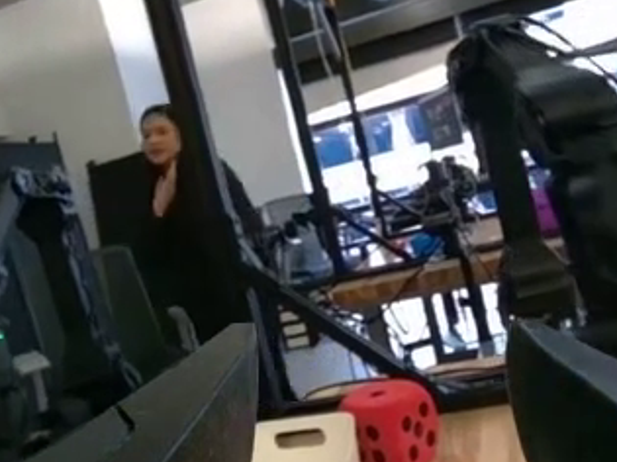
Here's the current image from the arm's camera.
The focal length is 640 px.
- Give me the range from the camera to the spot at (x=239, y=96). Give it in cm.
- 450.7 centimetres
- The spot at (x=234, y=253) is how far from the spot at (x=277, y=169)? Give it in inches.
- 146.2 inches
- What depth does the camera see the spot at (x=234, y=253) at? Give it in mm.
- 805 millimetres
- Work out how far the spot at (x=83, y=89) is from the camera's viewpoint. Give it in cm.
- 438.9 centimetres
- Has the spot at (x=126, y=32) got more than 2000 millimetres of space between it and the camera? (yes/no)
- Yes
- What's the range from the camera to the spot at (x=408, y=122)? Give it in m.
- 4.414 metres
